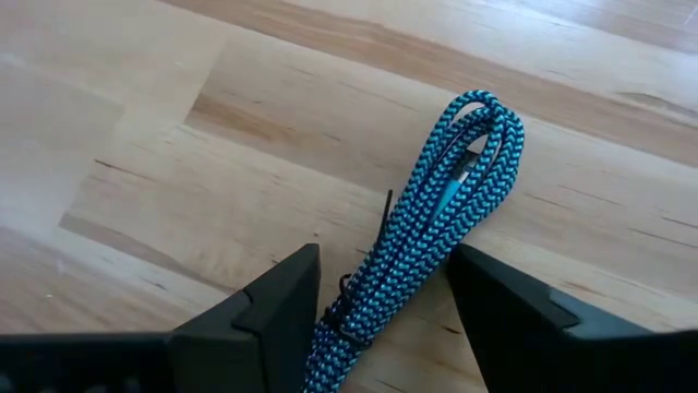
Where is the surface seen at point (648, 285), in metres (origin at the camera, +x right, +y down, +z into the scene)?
(0.085, 0.026, 0.103)

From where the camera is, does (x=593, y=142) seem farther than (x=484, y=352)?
Yes

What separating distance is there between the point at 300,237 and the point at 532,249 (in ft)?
0.227

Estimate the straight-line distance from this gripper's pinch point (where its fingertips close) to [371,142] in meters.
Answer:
0.036

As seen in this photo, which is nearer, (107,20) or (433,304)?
(433,304)

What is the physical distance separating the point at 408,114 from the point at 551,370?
81 mm

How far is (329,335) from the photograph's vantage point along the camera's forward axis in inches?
3.81

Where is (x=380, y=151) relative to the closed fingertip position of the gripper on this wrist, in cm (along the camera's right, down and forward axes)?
(-0.3, -3.3, 0.3)

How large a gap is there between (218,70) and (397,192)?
0.239 feet

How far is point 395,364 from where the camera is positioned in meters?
0.098

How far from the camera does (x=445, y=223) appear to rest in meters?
0.097

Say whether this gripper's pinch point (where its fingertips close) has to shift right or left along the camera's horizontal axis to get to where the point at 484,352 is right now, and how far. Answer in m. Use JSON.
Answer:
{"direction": "right", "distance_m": 0.020}

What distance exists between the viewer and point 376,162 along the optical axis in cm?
11.1

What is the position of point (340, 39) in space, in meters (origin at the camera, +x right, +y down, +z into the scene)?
(-0.005, -0.054, 0.122)

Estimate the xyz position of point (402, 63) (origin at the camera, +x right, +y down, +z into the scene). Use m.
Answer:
(0.016, -0.045, 0.120)

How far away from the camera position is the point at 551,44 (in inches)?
4.79

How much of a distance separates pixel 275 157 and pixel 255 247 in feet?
0.093

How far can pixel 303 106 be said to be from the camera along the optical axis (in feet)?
0.379

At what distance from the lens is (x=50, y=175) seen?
0.110 meters

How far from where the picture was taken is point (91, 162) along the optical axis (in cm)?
11.1

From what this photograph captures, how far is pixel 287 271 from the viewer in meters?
0.084

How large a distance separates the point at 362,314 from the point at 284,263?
0.026m

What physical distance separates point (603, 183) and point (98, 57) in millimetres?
172

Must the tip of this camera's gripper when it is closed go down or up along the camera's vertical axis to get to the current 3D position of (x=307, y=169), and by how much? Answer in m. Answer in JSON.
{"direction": "up", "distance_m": 0.027}

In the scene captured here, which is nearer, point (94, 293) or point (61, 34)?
point (94, 293)
